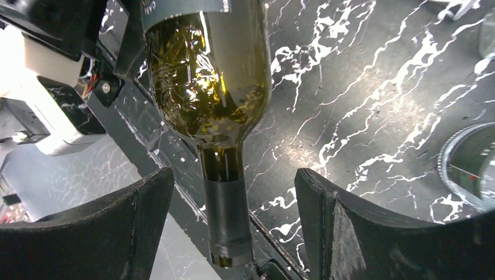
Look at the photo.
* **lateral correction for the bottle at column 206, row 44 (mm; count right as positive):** -12
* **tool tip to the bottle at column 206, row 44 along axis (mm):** 34
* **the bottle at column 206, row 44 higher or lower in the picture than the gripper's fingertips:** higher
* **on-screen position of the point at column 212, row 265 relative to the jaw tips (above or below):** below
